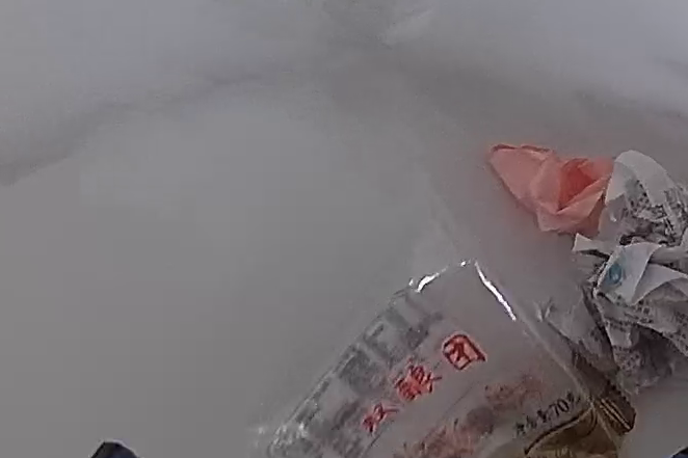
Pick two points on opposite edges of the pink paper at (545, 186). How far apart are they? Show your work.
True size ≈ 2.4 cm
Endpoints: (539, 227), (552, 152)
Apparent size = √((552 − 539)² + (227 − 152)²) = 76 px
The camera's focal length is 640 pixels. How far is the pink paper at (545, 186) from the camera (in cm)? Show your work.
Depth = focal length × true size ÷ apparent size = 640 × 2.4 ÷ 76 = 20.2 cm
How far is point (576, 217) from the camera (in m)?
0.18
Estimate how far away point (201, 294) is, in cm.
18.5
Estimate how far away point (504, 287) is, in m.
0.19
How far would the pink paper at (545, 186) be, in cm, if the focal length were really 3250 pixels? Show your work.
Depth = focal length × true size ÷ apparent size = 3250 × 2.4 ÷ 76 = 102.6 cm
